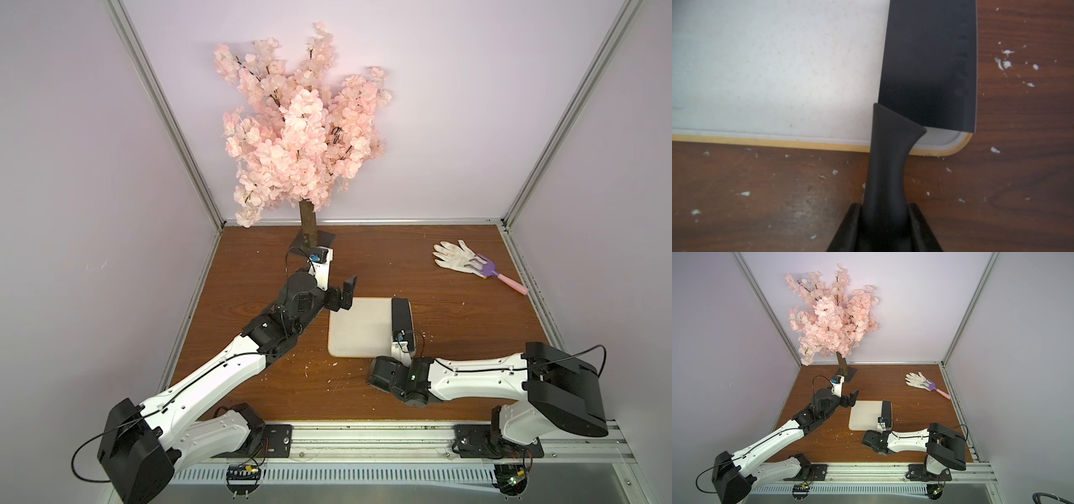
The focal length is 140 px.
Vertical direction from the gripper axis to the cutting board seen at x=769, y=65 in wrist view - Up
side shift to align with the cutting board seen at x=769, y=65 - 3.5 inches left
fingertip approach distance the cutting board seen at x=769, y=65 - 2.3 inches
